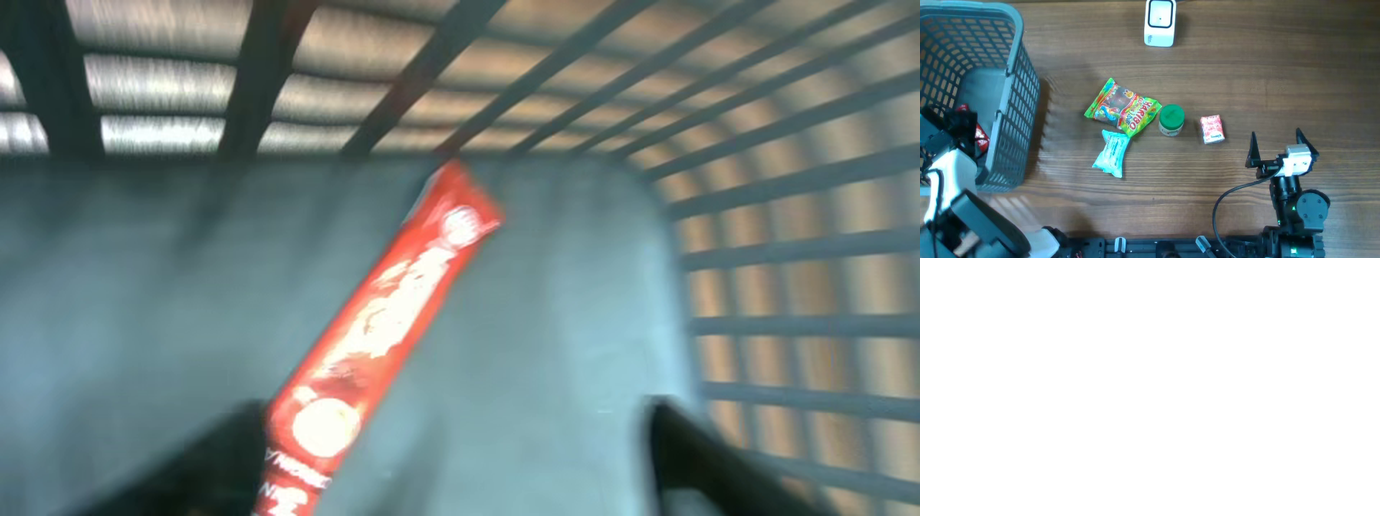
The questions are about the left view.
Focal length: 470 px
Q1. In the direction the gripper is pointing, how far off is the long red snack bar seen at 380,323?
A1. 75 mm or so.

Q2. Which way must you shift to be aligned with the long red snack bar seen at 380,323: left or right?
A2. Left, I think.

